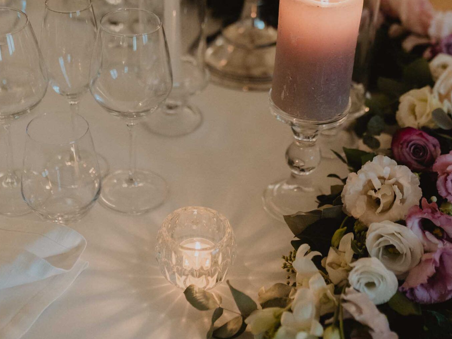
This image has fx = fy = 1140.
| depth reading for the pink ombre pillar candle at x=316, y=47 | 0.977 meters |
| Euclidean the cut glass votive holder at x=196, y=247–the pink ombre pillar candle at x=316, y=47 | 0.200 meters |
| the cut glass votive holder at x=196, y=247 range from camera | 0.966 meters |
